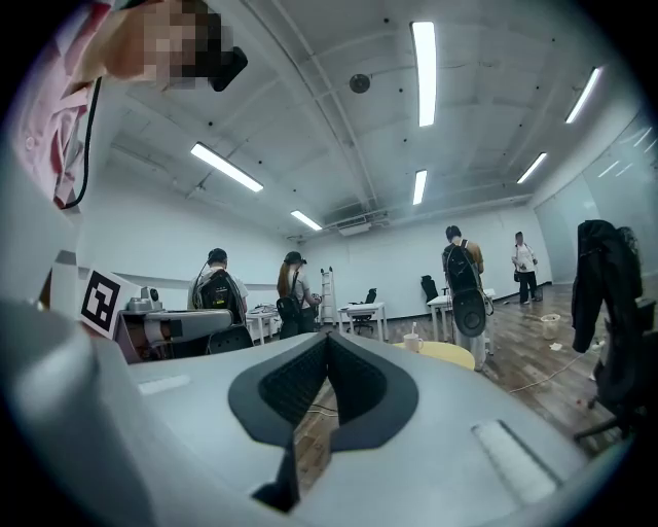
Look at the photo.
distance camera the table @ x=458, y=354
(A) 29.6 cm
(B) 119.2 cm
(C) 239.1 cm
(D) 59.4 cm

D

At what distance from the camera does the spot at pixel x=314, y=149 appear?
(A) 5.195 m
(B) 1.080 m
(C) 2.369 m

C

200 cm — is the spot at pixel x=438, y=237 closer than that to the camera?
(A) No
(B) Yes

A

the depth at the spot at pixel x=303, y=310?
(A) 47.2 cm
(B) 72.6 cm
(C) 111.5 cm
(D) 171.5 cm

D

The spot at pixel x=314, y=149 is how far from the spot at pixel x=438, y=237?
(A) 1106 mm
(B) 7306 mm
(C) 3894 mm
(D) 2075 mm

C

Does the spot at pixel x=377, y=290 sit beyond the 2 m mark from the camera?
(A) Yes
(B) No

A

